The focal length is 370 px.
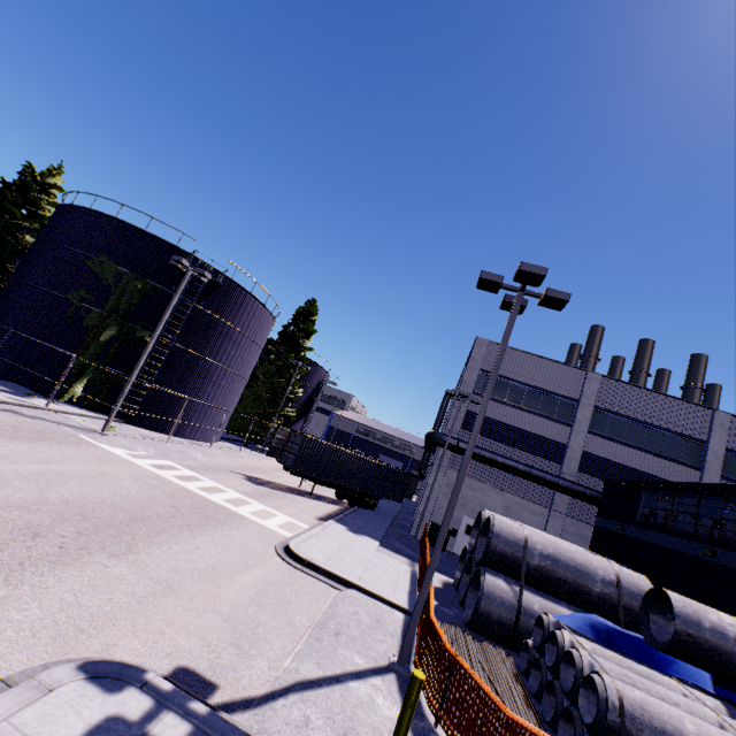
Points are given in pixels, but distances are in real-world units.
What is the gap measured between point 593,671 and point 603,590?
6105 mm

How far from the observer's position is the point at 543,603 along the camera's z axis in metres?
12.1

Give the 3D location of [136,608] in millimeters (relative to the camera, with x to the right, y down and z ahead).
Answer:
(-4425, 4601, 7027)

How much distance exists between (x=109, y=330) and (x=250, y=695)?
2334 cm

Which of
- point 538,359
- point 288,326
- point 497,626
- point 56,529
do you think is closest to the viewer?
point 56,529

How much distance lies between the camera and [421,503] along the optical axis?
25.4 meters

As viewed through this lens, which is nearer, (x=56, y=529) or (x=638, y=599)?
(x=56, y=529)

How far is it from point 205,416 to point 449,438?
1862 centimetres

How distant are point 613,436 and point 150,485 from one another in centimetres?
2753

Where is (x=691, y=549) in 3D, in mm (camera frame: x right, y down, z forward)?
(12137, 6791, 13797)

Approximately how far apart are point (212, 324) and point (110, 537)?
20204 millimetres

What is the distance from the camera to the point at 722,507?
1325 cm

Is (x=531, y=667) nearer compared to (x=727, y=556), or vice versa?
(x=531, y=667)

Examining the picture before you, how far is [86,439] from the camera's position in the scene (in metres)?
17.2

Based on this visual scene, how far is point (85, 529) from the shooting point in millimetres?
9180

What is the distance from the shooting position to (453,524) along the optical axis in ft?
81.9

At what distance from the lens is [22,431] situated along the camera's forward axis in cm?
1470

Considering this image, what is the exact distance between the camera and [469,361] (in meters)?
27.6

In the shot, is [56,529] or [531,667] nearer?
[56,529]

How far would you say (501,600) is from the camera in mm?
12000

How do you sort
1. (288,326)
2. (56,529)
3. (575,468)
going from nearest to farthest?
(56,529) → (575,468) → (288,326)

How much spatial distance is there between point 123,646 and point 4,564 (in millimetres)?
3007

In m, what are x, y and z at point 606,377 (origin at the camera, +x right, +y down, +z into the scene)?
(16.93, 0.69, 26.11)
